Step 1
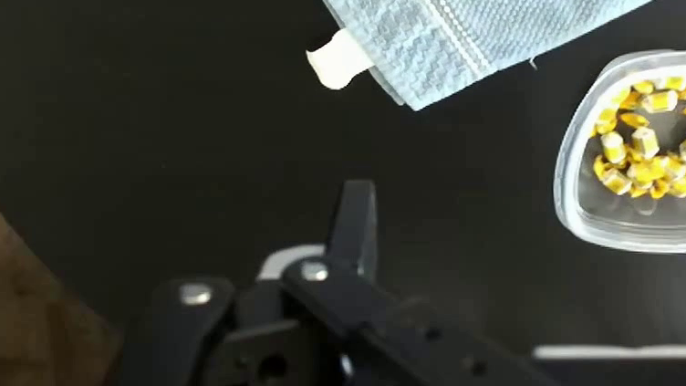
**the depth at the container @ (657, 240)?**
That's 53.9 cm.

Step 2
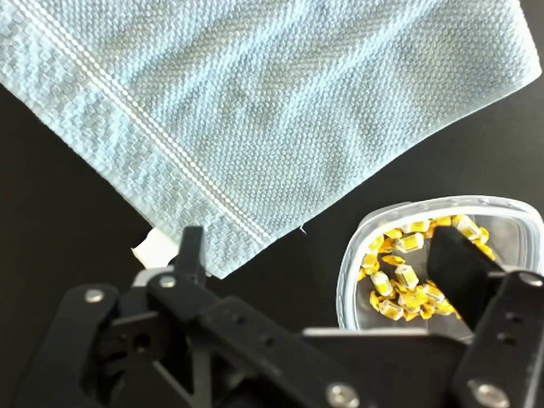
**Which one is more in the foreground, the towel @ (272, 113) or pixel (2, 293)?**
the towel @ (272, 113)

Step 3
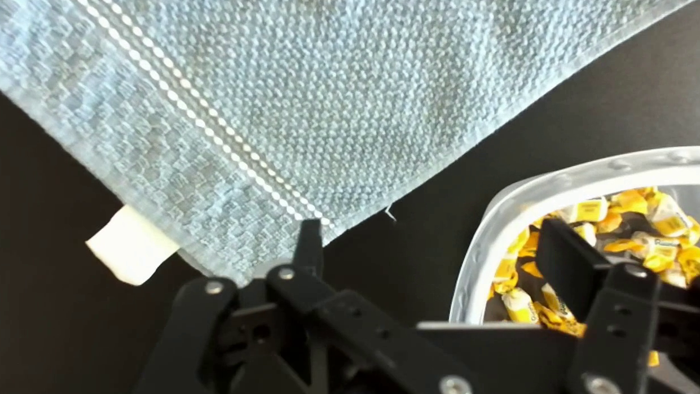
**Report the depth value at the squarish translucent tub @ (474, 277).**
Around 19.1 cm.

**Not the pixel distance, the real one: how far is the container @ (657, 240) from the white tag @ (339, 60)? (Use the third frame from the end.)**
Approximately 30.6 cm.

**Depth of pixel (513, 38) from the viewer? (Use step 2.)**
That's 31.4 cm.

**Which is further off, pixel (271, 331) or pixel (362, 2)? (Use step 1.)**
Probably pixel (362, 2).

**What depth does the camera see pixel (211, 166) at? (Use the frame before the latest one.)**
About 35.2 cm from the camera.

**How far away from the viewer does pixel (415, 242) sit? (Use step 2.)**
39.6 cm from the camera.

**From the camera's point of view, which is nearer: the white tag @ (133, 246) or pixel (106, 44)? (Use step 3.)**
Looks like pixel (106, 44).

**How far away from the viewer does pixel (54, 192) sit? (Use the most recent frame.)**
21.2 cm or so.

